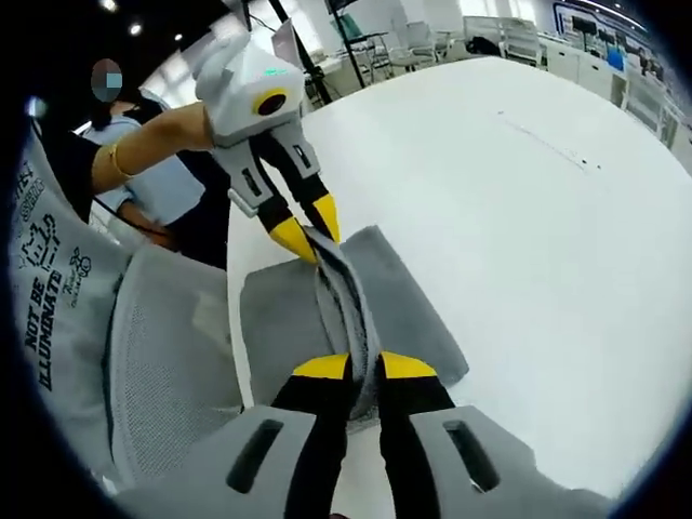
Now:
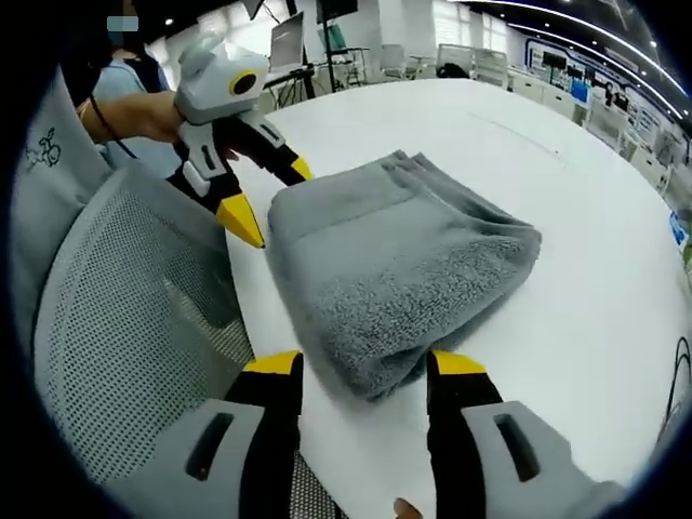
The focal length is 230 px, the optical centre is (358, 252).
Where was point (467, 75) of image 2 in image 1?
[497, 47]
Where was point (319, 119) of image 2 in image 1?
[317, 142]
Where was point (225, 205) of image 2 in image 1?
moved
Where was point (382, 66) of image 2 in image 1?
[409, 45]
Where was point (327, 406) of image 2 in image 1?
hidden
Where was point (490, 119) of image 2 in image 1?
[503, 117]
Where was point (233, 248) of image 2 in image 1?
[231, 305]
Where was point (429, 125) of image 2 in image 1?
[423, 143]
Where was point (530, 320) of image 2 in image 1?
hidden
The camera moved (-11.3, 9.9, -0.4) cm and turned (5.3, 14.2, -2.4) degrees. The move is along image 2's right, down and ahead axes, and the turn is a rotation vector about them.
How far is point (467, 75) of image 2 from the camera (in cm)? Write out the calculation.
Match in image 1: (497, 47)
Lens distortion: too large to triangulate
Estimated depth ≈ 178.1 cm
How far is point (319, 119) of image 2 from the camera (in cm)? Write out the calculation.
Match in image 1: (317, 142)
Lens distortion: too large to triangulate
Estimated depth ≈ 47.2 cm
